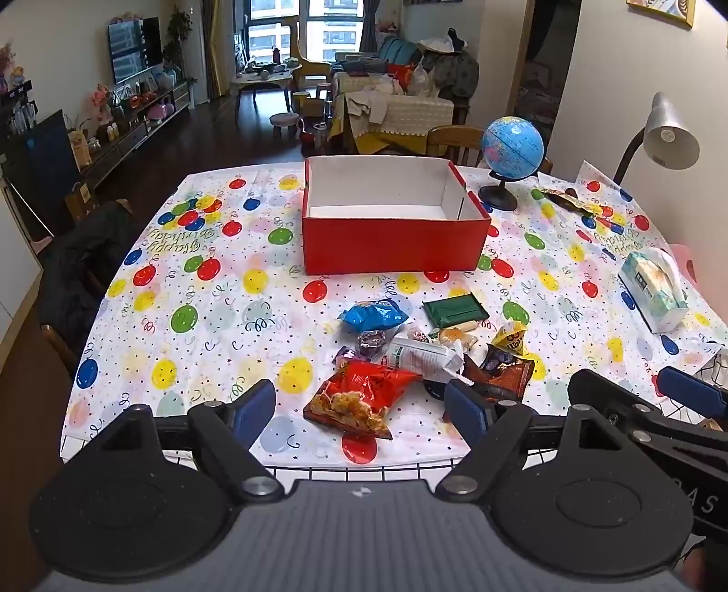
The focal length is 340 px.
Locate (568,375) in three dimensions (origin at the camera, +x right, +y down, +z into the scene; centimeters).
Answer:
(29.2, 10.1, 40.6)

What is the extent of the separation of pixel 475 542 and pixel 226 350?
1.375ft

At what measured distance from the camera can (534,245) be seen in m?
0.603

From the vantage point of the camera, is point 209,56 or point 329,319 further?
point 209,56

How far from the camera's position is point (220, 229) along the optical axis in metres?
0.588

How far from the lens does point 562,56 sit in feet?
10.399

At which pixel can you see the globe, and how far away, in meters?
(512, 146), 0.567 meters

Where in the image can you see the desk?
(191, 292)

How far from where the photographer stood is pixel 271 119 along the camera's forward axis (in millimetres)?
2691

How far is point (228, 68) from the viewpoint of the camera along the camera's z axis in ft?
12.183

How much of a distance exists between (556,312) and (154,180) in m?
2.785

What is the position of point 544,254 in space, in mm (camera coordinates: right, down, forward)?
(355, -94, 585)

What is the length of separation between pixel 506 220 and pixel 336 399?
0.535 m

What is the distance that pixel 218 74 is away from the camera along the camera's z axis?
365.8cm

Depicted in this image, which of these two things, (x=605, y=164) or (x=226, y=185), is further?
(x=605, y=164)

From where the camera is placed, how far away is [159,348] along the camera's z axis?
407 mm

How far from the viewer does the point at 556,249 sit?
60.0cm

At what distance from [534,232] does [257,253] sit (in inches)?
21.42

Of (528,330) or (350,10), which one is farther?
(350,10)

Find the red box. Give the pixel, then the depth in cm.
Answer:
[395, 244], 47.8 cm
